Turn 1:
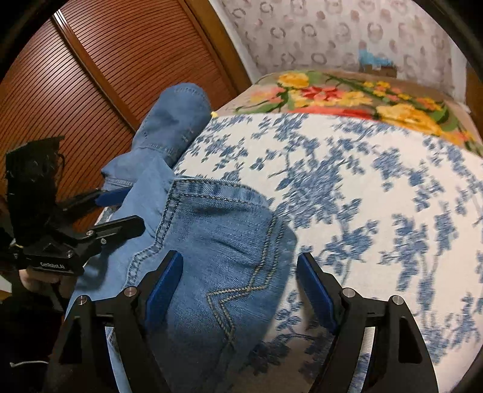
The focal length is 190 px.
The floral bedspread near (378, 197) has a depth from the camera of 14 cm.
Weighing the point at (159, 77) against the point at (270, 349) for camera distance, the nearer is the point at (270, 349).
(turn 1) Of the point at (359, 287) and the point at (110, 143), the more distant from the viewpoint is the point at (110, 143).
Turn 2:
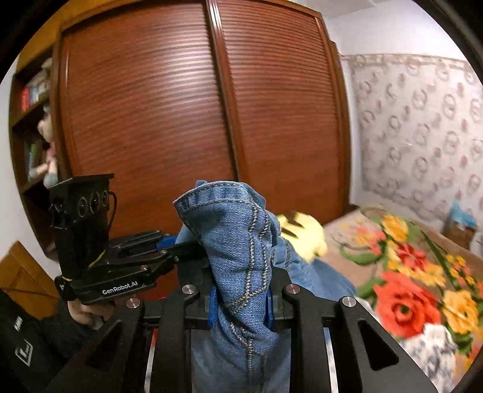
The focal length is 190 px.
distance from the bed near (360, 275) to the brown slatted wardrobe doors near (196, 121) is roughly 98 cm
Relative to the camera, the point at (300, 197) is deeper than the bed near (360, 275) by 42 cm.
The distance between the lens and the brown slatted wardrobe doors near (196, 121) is 75 cm.
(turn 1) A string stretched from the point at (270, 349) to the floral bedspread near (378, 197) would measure 16 cm.
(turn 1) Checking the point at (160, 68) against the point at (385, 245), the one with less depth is the point at (385, 245).
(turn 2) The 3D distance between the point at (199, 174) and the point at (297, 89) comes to 71 cm.
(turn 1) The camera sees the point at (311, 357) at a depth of 9 cm.
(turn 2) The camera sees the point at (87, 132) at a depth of 55 cm.
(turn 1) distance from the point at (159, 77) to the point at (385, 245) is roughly 118 cm
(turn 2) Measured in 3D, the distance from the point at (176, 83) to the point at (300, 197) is 89 cm.
